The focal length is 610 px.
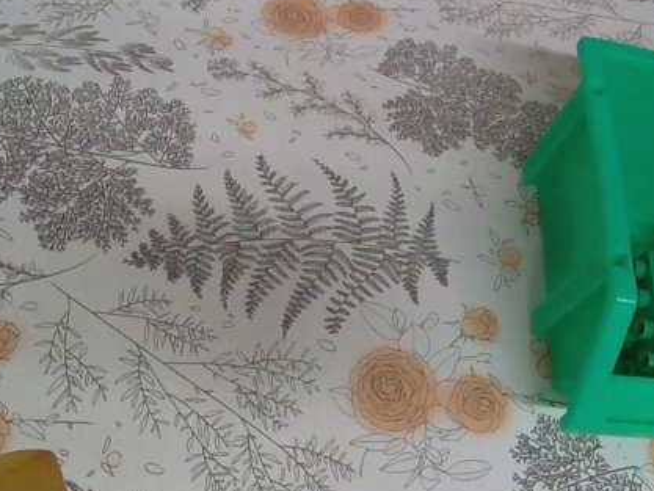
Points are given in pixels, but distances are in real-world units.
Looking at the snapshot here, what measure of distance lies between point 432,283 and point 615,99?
135 mm

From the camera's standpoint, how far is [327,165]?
1.095 feet

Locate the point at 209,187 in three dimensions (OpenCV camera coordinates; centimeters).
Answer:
(-6.0, -3.0, 31.8)

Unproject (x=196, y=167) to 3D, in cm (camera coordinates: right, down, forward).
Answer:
(-6.7, -4.1, 32.3)

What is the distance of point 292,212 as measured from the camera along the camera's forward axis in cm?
31.7

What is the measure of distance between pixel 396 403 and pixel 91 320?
14.2 cm

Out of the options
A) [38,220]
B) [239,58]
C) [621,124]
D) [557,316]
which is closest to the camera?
[557,316]

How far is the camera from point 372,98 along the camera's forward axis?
361 millimetres

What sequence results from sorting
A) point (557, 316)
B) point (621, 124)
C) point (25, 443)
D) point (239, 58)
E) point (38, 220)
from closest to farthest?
point (25, 443), point (557, 316), point (38, 220), point (621, 124), point (239, 58)

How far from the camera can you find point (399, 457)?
0.27 metres

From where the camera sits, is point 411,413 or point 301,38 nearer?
point 411,413

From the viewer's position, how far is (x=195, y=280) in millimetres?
293

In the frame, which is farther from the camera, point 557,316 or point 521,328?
point 521,328

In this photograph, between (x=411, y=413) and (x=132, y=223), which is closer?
(x=411, y=413)

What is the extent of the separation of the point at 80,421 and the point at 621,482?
9.50 inches

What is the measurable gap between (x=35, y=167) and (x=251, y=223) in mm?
111

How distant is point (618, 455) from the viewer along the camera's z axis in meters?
0.28

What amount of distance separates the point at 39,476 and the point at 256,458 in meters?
0.18

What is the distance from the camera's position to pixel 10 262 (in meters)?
0.29

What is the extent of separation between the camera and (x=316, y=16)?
38.6 centimetres

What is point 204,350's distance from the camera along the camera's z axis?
0.911 ft

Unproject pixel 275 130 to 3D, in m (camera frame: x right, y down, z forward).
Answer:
(-0.028, -0.063, 0.340)

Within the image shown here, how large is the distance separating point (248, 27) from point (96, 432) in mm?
246
